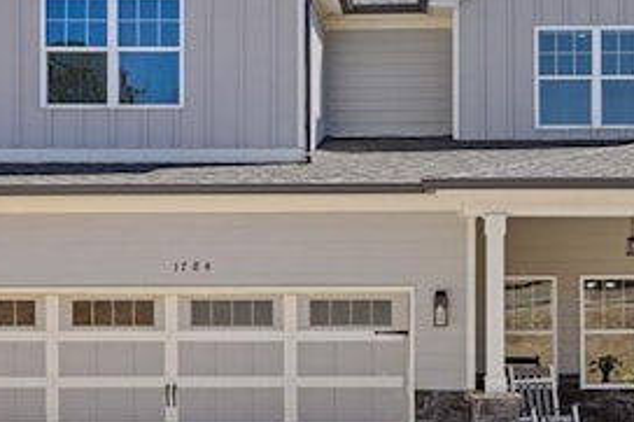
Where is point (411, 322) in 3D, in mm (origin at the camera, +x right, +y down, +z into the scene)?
(1009, 1193, 11857)

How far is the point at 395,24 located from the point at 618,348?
516cm

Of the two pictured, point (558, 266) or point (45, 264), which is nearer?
point (45, 264)

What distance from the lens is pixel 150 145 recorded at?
42.9 ft

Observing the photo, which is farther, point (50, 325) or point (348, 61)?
point (348, 61)

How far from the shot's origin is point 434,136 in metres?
14.5

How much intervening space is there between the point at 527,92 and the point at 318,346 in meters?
4.42

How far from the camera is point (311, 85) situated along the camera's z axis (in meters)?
13.2

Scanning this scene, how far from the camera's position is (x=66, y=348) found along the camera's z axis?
12317mm

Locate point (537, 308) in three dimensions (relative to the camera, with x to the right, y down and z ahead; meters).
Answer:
(2.88, 1.28, 14.42)

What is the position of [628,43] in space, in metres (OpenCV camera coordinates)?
(3.94, -2.13, 14.00)

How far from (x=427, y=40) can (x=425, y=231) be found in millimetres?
3842

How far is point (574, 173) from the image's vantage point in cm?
1103

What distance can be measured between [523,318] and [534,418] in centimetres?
209

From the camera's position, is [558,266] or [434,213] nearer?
[434,213]

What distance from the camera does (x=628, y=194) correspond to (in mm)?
10941

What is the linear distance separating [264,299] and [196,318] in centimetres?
76

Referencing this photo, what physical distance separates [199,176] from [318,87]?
2.60 metres

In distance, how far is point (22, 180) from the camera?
11.9 m

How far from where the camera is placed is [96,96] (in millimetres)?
13205

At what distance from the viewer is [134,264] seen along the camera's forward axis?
39.7 feet
